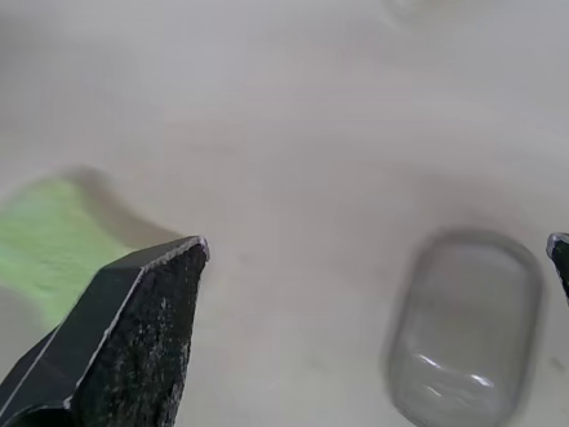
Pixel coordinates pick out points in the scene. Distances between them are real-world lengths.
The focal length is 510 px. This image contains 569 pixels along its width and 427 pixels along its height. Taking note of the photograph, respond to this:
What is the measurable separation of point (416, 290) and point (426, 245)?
18 millimetres

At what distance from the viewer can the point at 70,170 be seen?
0.799 feet

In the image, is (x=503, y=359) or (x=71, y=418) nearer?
(x=71, y=418)

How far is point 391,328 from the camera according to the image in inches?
6.72

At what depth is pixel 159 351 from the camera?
0.255ft

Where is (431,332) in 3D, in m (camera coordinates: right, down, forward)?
(0.050, 0.040, 0.167)

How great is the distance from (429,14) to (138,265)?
8.00 inches

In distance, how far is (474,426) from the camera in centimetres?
14.7

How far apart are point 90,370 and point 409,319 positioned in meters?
0.130

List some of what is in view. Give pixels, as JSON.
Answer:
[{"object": "clear oval plastic shell", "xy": [466, 333]}]

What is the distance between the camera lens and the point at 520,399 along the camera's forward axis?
0.479ft

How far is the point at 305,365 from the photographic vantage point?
0.170 metres

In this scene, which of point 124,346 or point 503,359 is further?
point 503,359

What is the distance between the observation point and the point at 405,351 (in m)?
0.166

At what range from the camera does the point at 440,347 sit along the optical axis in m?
0.163

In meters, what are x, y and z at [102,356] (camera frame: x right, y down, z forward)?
(-0.022, 0.018, 0.063)
